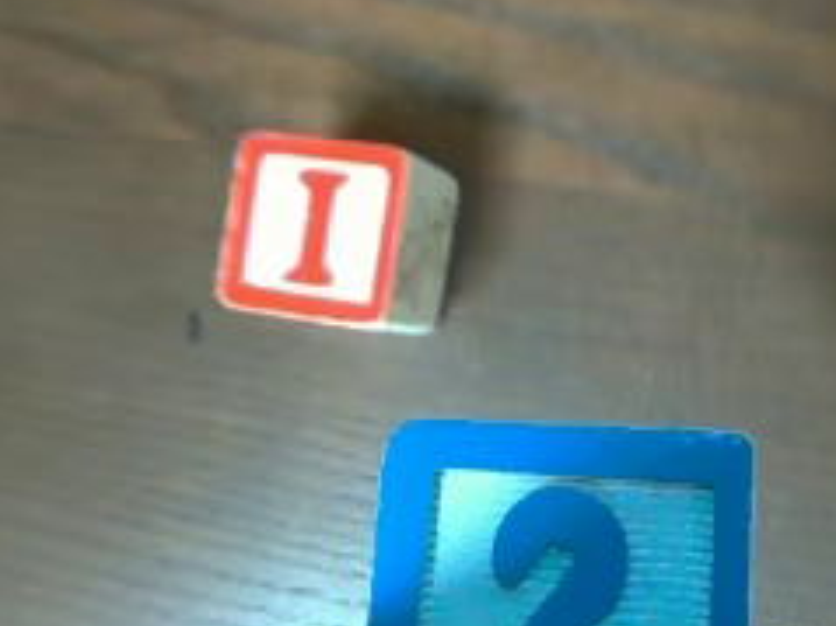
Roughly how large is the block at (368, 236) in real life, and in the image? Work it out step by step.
Actual size ≈ 3.9 cm
Edges: (229, 216), (451, 248)
Size in pixels = √((451 − 229)² + (248 − 216)²) = 224 px
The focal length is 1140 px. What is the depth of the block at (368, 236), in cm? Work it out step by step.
Distance = focal length × actual size ÷ size in pixels = 1140 × 3.9 ÷ 224 = 19.8 cm
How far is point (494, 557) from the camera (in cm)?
8.8
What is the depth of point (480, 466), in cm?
8.9
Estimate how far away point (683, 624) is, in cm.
8.4
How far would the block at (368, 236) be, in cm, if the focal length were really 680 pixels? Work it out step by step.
Distance = focal length × actual size ÷ size in pixels = 680 × 3.9 ÷ 224 = 11.8 cm
